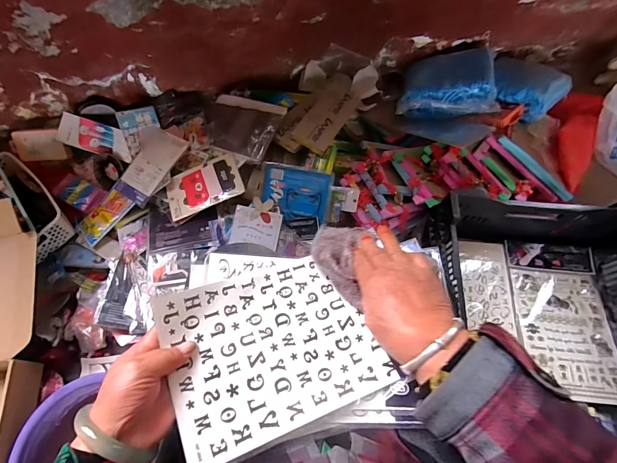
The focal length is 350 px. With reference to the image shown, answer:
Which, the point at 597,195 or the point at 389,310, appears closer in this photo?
the point at 389,310

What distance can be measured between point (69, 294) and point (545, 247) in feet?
3.724

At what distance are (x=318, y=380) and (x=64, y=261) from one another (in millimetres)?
756

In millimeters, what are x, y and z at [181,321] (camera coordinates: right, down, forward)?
(-127, 90, 338)

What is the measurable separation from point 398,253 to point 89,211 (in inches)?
31.57

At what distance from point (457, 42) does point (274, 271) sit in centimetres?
95.0

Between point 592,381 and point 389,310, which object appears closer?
point 389,310

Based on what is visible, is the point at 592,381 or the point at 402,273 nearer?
the point at 402,273

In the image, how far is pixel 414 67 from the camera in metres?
1.043

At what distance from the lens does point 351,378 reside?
36.0cm

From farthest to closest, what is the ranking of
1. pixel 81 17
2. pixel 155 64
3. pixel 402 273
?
pixel 155 64 > pixel 81 17 > pixel 402 273

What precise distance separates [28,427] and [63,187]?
56.9 cm

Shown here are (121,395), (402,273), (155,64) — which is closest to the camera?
(121,395)

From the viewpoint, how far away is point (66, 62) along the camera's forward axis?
2.525ft

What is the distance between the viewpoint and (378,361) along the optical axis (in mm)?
369

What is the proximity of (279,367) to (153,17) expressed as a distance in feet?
2.550

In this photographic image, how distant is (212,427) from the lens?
0.309m

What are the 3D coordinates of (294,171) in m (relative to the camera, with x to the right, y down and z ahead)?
(-0.034, -0.134, 0.775)

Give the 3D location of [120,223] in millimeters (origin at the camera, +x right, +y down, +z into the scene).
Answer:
(-455, -18, 801)

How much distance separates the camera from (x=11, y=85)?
0.787 metres

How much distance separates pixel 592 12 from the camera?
104.0cm

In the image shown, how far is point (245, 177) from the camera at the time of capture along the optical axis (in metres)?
0.832

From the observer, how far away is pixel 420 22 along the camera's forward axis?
0.921 meters
